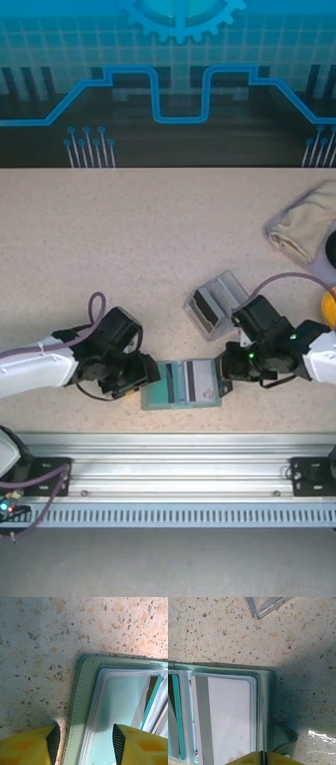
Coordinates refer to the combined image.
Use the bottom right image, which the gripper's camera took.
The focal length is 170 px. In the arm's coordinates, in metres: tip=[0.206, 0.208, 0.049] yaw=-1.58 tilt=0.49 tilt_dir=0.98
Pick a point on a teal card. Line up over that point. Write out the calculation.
Teal card: pixel (176, 712)
Going straight down, the gripper lands at: (286, 734)
Offset right in the image: about -0.104 m
Offset up in the image: about 0.007 m
Image right, in the arm's axes = (cos(yaw), sin(yaw)) = (cos(-1.58), sin(-1.58)) = (-0.009, -1.000)
Image up, in the arm's axes = (-sin(yaw), cos(yaw)) = (1.000, -0.009)
Move = offset right * image right + offset up * image up = -0.104 * (-0.009, -1.000) + 0.007 * (1.000, -0.009) = (0.008, 0.104) m
Goal = tip + move = (0.206, 0.208) + (0.008, 0.104) = (0.214, 0.312) m
Distance to move = sqrt(0.008^2 + 0.104^2) = 0.104 m
Lined up to begin with (within 0.02 m)? 0.104 >= 0.02, so no
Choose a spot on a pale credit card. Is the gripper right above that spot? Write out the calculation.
Pale credit card: pixel (229, 722)
Going straight down, the gripper lands at: (286, 734)
Offset right in the image: about -0.045 m
Offset up in the image: about 0.006 m
Image right, in the arm's axes = (cos(yaw), sin(yaw)) = (cos(-1.58), sin(-1.58)) = (-0.009, -1.000)
Image up, in the arm's axes = (-sin(yaw), cos(yaw)) = (1.000, -0.009)
Move = offset right * image right + offset up * image up = -0.045 * (-0.009, -1.000) + 0.006 * (1.000, -0.009) = (0.006, 0.045) m
Goal = tip + move = (0.206, 0.208) + (0.006, 0.045) = (0.212, 0.253) m
Distance to move = sqrt(0.006^2 + 0.045^2) = 0.045 m
Lined up (within 0.02 m)? 0.045 >= 0.02, so no
